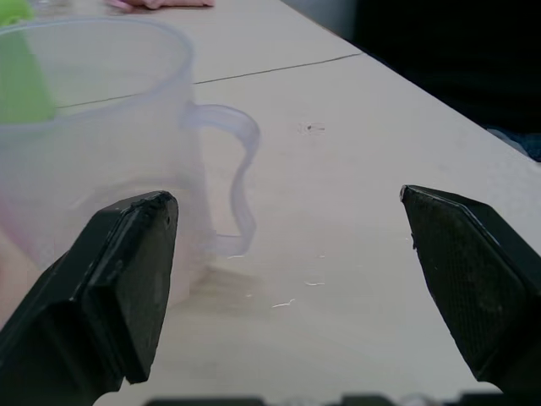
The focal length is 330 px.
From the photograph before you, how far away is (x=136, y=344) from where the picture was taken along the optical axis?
0.212 feet

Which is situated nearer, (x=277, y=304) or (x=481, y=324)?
(x=481, y=324)

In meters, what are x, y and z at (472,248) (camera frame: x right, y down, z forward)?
(0.042, 0.010, 0.068)

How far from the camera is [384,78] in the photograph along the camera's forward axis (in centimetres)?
33.2

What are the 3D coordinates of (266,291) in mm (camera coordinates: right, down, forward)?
(-2, 43, 157)

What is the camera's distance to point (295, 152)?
0.23m

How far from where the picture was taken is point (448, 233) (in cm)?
7.7

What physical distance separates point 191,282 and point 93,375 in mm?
97

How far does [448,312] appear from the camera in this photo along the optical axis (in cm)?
7.7

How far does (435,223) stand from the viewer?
8.3cm

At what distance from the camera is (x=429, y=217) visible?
0.09 m

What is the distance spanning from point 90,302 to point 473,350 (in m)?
0.08

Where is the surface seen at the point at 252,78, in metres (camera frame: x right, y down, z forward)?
(-0.019, -0.118, 0.319)

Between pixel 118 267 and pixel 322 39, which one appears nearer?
pixel 118 267

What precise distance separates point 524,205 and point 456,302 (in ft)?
0.55

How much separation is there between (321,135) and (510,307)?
20.5 cm

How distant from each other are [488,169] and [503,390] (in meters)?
0.20

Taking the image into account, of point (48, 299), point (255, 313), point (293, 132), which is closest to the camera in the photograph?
point (48, 299)

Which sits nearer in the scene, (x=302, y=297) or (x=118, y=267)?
(x=118, y=267)

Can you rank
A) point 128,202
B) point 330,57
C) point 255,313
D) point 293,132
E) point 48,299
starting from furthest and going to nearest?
point 330,57
point 293,132
point 255,313
point 128,202
point 48,299

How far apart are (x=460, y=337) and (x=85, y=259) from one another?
0.08 metres

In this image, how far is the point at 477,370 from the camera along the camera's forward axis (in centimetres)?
6.8

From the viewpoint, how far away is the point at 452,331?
0.08 m
